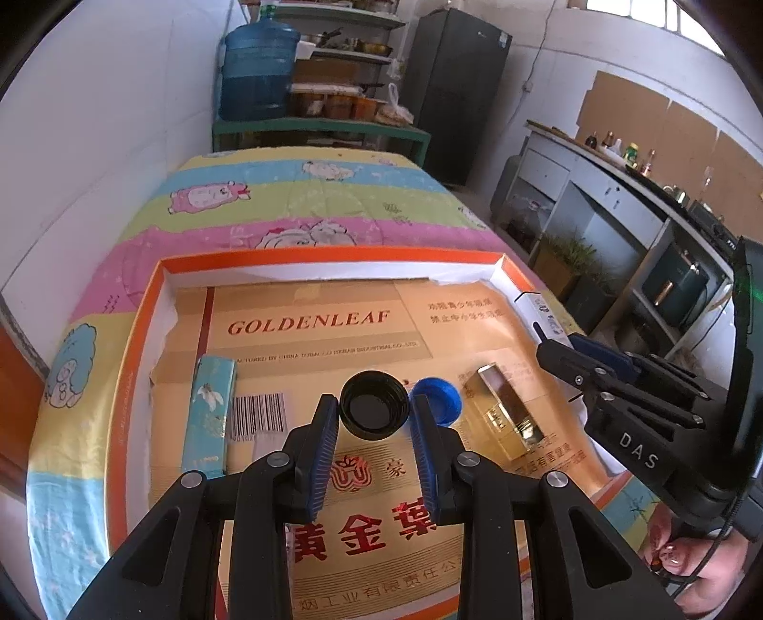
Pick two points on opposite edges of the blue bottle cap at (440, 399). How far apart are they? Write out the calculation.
Actual size ≈ 3.1 cm
Edge pixels: (421, 378), (458, 419)
Size in the image = √((458 − 421)² + (419 − 378)²) = 55 px
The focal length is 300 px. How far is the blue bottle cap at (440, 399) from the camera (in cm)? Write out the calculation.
Depth = focal length × actual size ÷ size in the image = 300 × 3.1 ÷ 55 = 16.9 cm
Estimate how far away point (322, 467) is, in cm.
7.9
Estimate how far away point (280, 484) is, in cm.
6.8
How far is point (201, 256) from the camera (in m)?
0.18
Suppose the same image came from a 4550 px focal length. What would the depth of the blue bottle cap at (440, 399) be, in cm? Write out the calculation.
Depth = focal length × actual size ÷ size in the image = 4550 × 3.1 ÷ 55 = 256.5 cm
